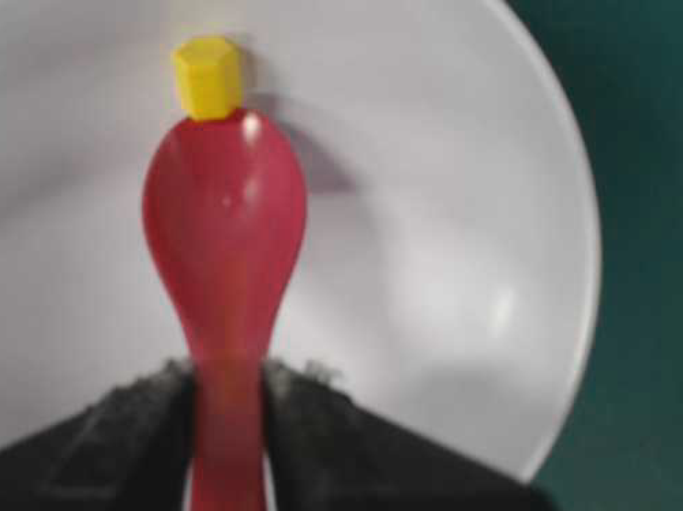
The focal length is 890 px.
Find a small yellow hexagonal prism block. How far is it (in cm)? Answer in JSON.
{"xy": [207, 78], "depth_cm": 18.9}
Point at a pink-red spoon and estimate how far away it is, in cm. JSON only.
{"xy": [224, 259], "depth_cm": 17.6}
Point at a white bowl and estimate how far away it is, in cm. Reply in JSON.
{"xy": [453, 273], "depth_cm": 21.0}
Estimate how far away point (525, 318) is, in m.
0.187
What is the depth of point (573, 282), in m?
0.173
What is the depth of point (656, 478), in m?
0.235
